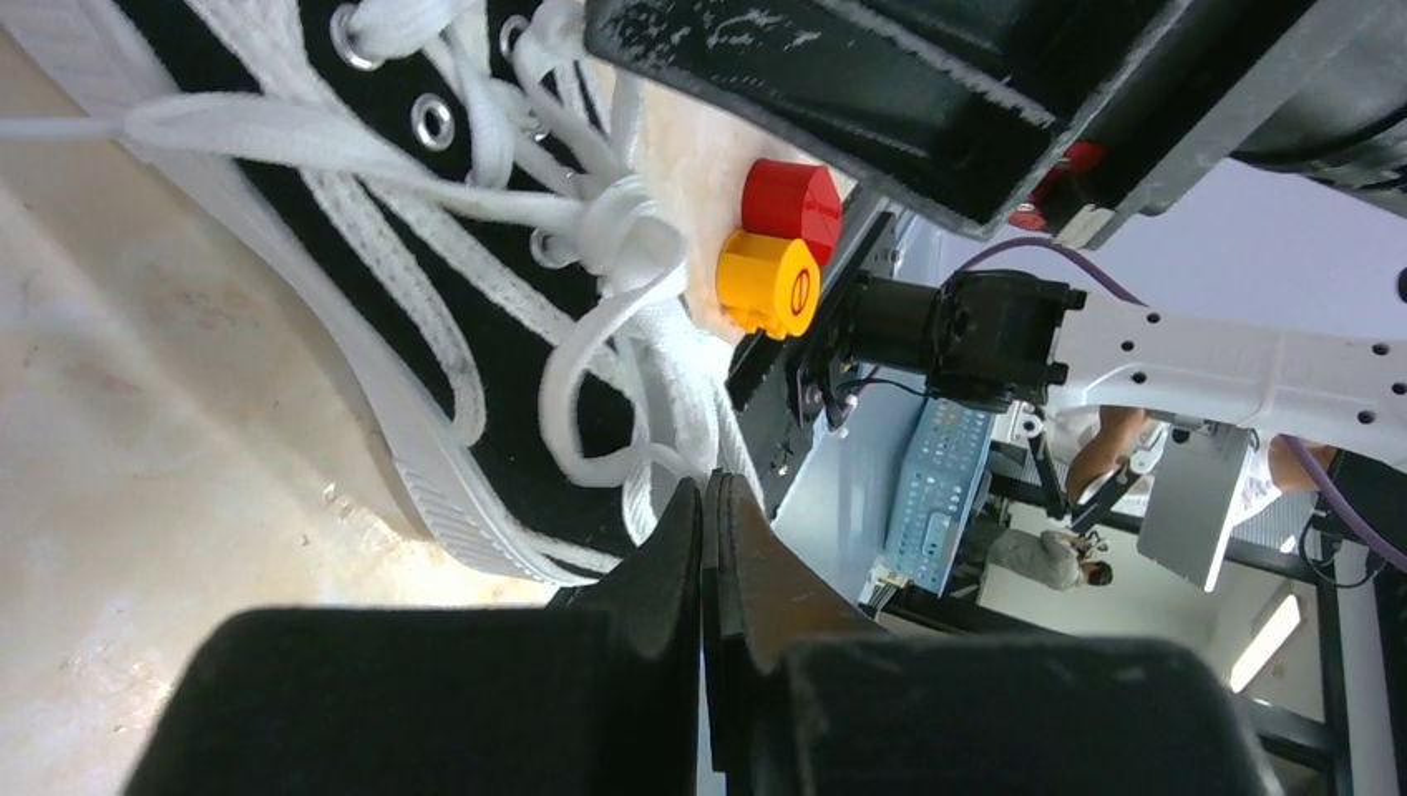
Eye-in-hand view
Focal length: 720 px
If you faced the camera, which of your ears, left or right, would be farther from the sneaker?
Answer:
Left.
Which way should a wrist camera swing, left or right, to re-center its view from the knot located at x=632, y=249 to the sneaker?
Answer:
Left.
